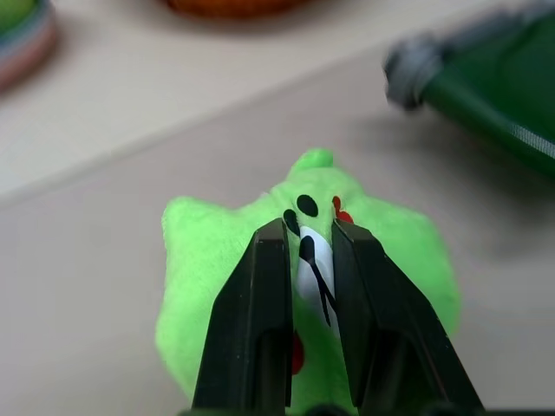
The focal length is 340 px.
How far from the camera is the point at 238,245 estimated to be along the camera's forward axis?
112 mm

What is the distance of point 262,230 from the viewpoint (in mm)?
91

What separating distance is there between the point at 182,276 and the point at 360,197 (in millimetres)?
71

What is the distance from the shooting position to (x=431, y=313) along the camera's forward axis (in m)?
0.066

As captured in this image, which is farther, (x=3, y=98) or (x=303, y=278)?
(x=3, y=98)

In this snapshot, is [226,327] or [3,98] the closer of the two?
[226,327]

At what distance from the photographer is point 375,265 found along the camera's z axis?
7.4 cm

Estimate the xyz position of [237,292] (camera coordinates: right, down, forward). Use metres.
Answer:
(-0.008, 0.017, 0.069)

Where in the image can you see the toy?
[390, 251]

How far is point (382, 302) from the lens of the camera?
0.217ft

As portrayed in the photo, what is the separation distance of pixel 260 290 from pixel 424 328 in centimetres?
3.2

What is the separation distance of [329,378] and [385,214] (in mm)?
62

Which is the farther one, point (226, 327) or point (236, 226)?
point (236, 226)

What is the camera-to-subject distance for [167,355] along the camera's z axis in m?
0.102

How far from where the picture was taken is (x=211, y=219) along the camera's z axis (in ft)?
0.399

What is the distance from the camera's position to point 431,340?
0.061 meters

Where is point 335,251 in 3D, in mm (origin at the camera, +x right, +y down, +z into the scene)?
(17, 12, 100)

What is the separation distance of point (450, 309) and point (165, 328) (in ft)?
0.304
